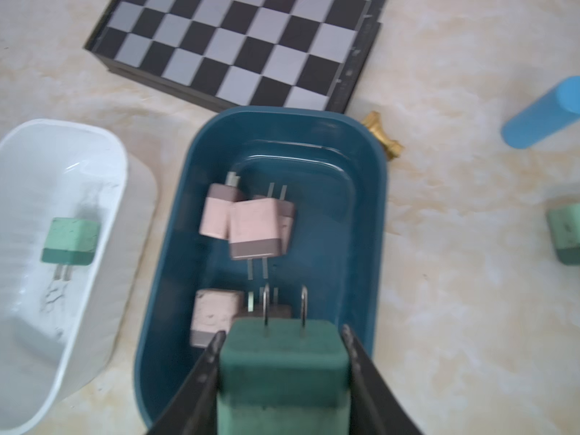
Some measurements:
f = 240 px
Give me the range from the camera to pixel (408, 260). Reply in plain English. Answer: The camera is separated from pixel (408, 260) by 22.8 cm.
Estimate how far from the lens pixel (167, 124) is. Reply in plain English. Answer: The distance between the lens and pixel (167, 124) is 29.3 cm.
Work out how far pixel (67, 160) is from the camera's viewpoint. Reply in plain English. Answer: The camera sees pixel (67, 160) at a depth of 28.3 cm.
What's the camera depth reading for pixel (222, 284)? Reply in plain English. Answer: Looking through the camera, pixel (222, 284) is about 24.5 cm away.
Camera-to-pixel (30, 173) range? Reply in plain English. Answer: The camera's distance to pixel (30, 173) comes out to 25.9 cm.
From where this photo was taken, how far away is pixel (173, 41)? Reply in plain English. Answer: Looking through the camera, pixel (173, 41) is about 27.0 cm away.
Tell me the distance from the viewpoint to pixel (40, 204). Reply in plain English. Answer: From the lens, pixel (40, 204) is about 28.1 cm away.
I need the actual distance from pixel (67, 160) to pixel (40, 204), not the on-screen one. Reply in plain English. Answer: The distance of pixel (67, 160) from pixel (40, 204) is about 5.8 cm.
